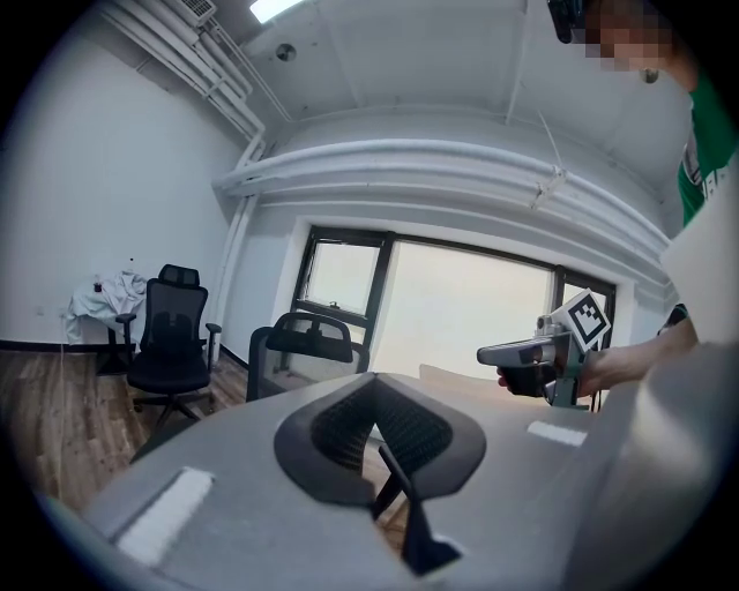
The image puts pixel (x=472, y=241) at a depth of 4 ft.
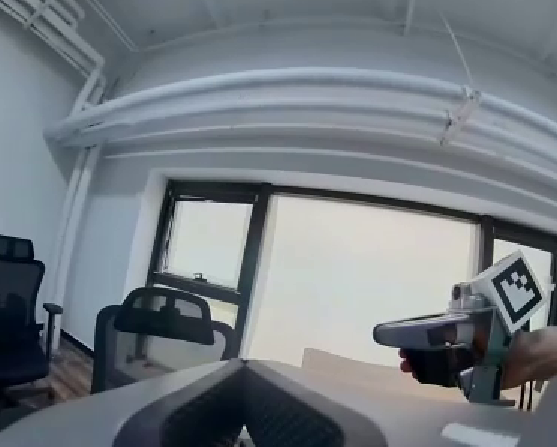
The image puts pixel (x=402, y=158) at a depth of 4 ft.
